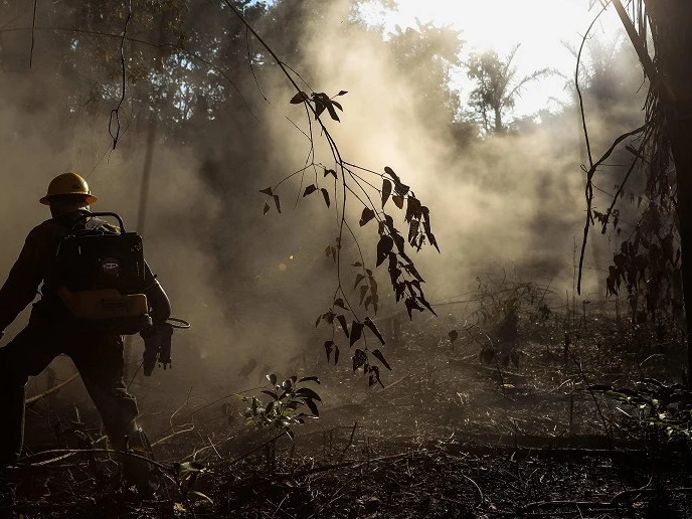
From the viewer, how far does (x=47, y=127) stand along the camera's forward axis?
844 cm

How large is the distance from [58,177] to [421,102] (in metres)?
14.8

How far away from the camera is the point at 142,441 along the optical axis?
3.24 m

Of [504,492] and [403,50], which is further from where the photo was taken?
[403,50]

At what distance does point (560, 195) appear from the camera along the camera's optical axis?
22.4 meters

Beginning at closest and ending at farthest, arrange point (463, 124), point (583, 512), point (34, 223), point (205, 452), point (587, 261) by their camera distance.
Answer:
point (583, 512), point (205, 452), point (34, 223), point (587, 261), point (463, 124)

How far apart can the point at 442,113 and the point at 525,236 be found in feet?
16.6

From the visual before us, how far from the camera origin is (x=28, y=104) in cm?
803

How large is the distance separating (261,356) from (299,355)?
452 mm

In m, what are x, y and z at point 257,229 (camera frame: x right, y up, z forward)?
(-1.88, 0.63, 13.01)

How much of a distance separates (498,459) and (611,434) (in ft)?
2.50

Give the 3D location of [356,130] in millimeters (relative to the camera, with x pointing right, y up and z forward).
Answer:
(227, 2861, 13569)

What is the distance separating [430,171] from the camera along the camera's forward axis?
15.1 meters

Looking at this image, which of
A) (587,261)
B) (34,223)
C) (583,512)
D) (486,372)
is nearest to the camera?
(583,512)

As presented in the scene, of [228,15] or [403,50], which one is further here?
[403,50]

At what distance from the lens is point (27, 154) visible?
8588 mm

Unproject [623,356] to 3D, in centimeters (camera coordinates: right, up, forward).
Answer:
(275, -96, 625)

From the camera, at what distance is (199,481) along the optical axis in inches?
132

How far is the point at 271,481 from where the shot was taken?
3.10m

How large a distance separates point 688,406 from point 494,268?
39.2 feet

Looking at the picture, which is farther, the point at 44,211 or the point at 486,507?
the point at 44,211

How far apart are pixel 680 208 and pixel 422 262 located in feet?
31.5

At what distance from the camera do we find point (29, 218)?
28.9 feet
